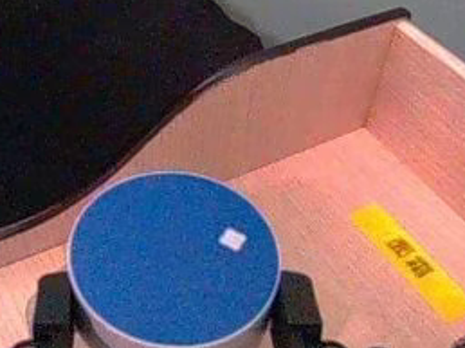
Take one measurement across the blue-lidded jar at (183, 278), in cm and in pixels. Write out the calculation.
Actual span ~ 4.7 cm
Opposite edges: (92, 199), (258, 343)
Span in pixels = sqrt((258 - 92)**2 + (343 - 199)**2) = 220 px
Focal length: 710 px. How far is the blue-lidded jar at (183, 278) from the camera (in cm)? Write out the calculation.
Distance from the camera = focal length * actual span / span in pixels = 710 * 4.7 / 220 = 15.2 cm
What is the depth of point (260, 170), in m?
0.28
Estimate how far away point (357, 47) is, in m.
0.26
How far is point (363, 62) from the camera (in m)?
0.27
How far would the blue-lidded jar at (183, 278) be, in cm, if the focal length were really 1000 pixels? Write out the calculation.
Distance from the camera = focal length * actual span / span in pixels = 1000 * 4.7 / 220 = 21.4 cm
